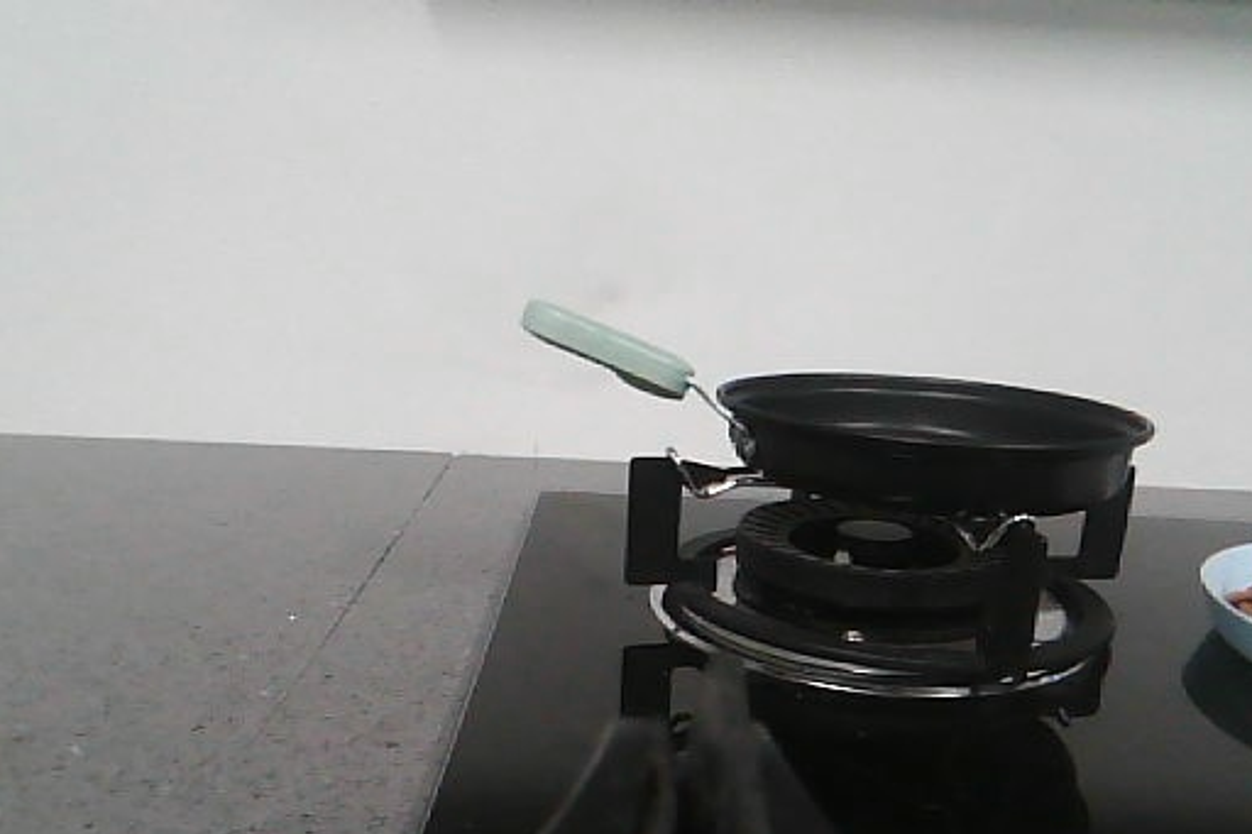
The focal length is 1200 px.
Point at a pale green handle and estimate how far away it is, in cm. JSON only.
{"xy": [651, 368], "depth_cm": 42.2}
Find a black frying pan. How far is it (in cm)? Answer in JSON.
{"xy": [950, 446], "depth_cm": 38.5}
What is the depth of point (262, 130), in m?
0.673
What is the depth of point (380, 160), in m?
0.681
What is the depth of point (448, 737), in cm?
37.1
